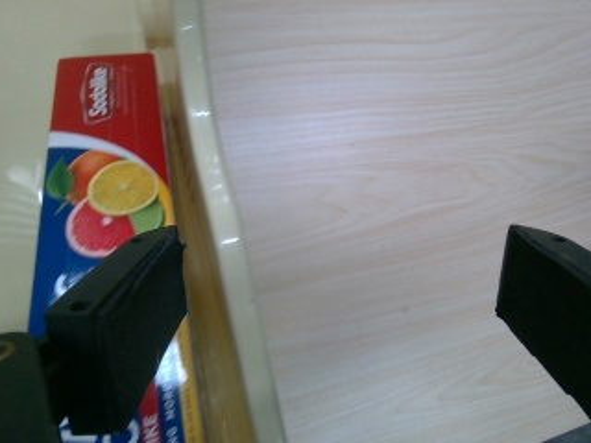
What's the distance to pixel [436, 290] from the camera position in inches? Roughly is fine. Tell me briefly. The distance from the camera to pixel [436, 290] is 13 inches.
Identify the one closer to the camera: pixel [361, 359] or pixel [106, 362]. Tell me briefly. In the depth comparison of pixel [361, 359] and pixel [106, 362], the closer one is pixel [106, 362].
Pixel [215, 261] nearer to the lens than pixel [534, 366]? Yes
